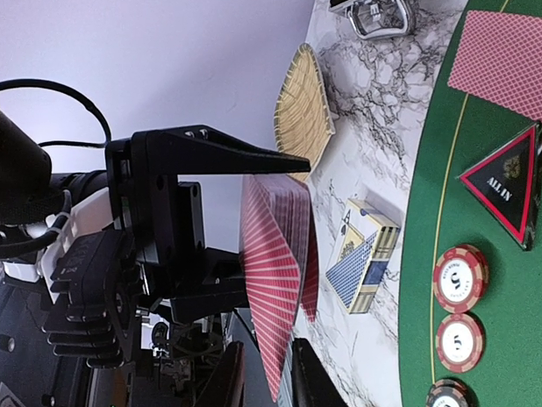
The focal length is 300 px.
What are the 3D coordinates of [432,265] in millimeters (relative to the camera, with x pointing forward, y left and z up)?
(192, -116, -44)

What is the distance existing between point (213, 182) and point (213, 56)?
27.3 cm

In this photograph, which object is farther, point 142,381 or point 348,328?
point 142,381

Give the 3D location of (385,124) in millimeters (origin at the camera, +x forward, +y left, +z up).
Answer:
(268, -109, 75)

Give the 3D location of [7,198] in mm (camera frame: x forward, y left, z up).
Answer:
(125, 148, 2)

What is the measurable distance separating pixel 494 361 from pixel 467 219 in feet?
0.30

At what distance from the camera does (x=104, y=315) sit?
73 millimetres

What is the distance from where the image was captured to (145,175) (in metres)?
0.14

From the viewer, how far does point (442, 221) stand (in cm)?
18.9

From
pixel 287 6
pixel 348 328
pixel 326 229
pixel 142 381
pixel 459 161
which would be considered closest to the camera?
pixel 459 161

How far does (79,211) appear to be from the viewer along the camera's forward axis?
118 mm

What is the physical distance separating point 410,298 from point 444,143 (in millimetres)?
119

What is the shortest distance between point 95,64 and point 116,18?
9.6 centimetres

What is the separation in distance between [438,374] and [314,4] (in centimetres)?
57.3

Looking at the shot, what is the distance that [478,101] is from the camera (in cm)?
16.0

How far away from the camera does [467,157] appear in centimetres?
16.9

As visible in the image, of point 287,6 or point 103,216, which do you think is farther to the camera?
point 287,6

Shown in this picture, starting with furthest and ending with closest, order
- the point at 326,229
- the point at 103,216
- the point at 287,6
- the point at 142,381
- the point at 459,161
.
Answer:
the point at 142,381 → the point at 287,6 → the point at 326,229 → the point at 459,161 → the point at 103,216

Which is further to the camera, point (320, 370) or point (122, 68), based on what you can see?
point (122, 68)

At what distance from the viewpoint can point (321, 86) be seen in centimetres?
33.4

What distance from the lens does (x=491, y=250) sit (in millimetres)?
145

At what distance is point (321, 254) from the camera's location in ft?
1.22

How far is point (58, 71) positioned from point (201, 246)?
0.52m
